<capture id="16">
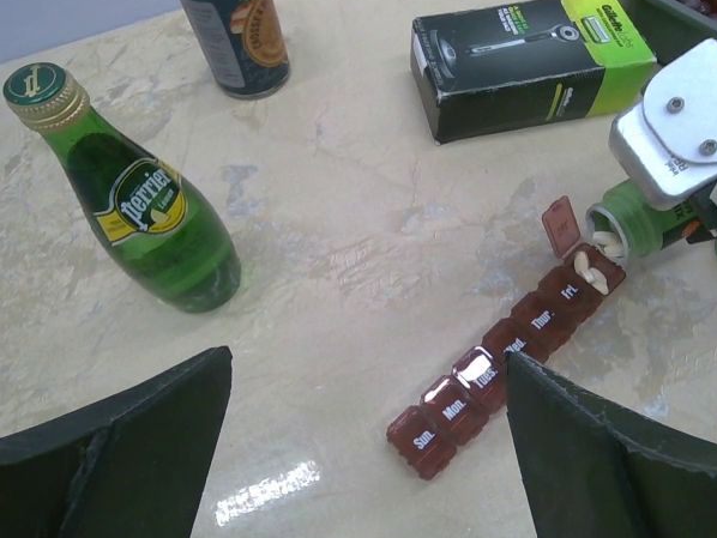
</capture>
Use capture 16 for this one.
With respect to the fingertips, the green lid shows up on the left side of the frame.
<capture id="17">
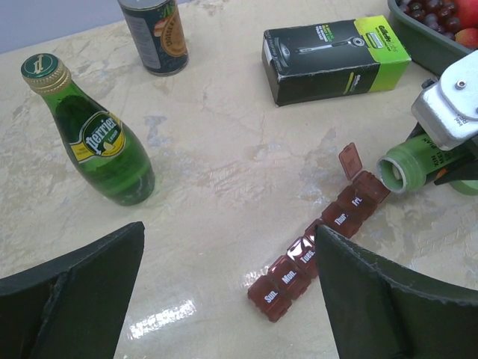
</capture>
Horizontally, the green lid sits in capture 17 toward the left.
